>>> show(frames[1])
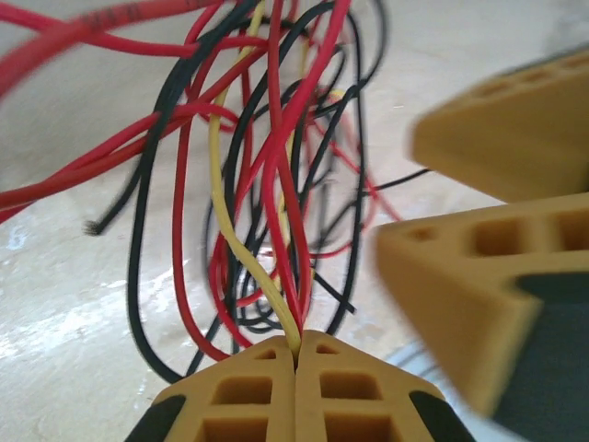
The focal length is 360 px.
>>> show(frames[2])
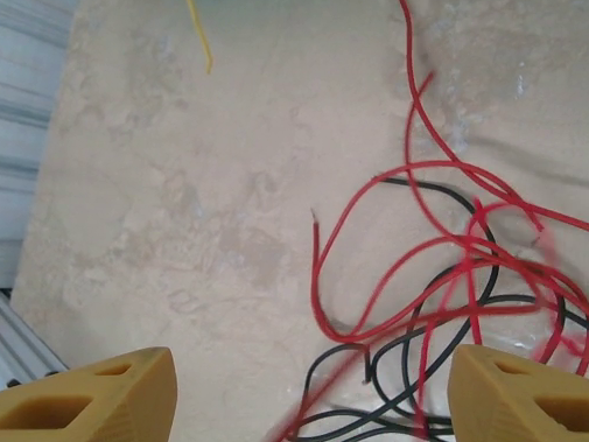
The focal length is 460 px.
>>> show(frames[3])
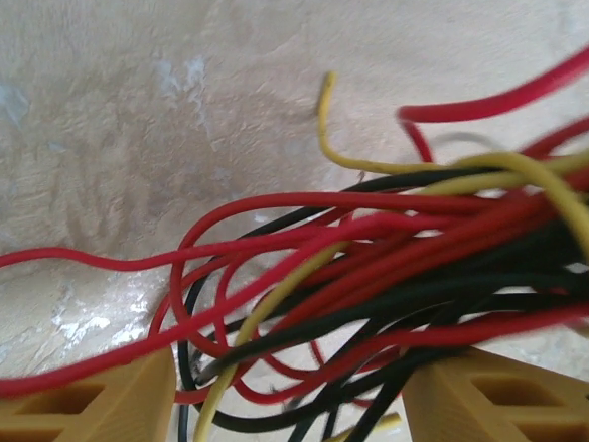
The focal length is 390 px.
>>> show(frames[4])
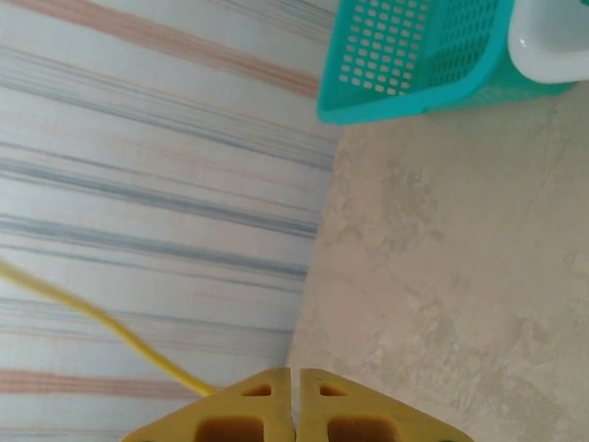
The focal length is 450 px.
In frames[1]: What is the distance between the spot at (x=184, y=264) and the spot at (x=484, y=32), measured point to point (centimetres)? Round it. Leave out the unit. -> 30
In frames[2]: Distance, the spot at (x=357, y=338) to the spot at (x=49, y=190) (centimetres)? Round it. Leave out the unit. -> 47
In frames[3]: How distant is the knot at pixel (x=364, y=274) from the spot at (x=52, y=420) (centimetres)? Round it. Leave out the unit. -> 6
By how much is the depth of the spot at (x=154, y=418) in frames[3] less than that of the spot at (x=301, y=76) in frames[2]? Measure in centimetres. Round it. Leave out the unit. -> 25
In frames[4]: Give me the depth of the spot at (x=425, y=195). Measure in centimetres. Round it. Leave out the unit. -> 45
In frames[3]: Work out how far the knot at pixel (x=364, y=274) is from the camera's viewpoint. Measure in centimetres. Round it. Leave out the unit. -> 7
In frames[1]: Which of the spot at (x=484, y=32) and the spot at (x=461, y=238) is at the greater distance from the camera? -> spot at (x=484, y=32)
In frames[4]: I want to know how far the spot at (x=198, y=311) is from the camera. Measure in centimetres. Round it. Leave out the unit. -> 71
